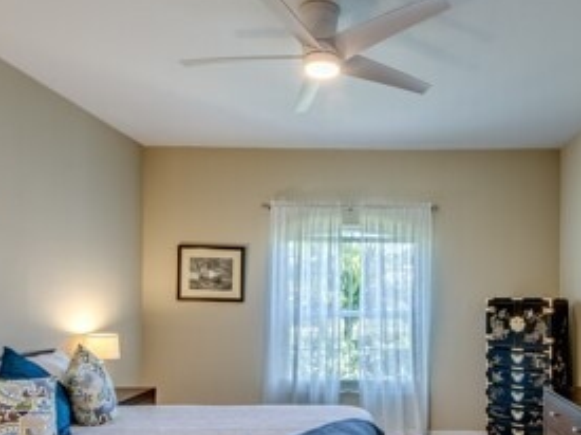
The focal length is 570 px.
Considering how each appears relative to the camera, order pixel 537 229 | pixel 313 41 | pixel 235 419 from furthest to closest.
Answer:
pixel 537 229, pixel 235 419, pixel 313 41

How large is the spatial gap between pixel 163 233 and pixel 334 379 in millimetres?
2069

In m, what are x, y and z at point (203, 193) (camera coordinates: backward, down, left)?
(-5.48, -0.20, 0.76)

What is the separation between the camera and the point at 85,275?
14.9 ft

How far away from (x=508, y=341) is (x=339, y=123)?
2.25 meters

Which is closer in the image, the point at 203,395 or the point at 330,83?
the point at 330,83

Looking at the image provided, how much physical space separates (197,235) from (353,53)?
3100 mm

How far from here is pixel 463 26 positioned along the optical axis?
285 cm

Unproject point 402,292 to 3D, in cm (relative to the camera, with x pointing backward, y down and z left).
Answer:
(-499, 68, -102)

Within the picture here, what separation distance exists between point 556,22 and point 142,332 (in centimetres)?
427

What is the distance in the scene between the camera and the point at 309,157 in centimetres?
536

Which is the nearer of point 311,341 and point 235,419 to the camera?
point 235,419

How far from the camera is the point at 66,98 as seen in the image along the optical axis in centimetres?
438

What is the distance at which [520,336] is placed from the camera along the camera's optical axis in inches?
173

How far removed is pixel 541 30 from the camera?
2827mm

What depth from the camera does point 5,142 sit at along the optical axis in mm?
3758

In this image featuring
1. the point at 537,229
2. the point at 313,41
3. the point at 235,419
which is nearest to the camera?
the point at 313,41

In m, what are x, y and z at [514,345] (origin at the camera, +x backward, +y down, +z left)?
(-4.41, 1.06, -1.86)

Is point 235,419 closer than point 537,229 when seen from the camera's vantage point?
Yes

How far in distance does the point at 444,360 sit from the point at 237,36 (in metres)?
3.29

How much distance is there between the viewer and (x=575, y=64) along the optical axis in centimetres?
321

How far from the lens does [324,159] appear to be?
534 cm

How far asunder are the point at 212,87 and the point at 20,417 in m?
2.27
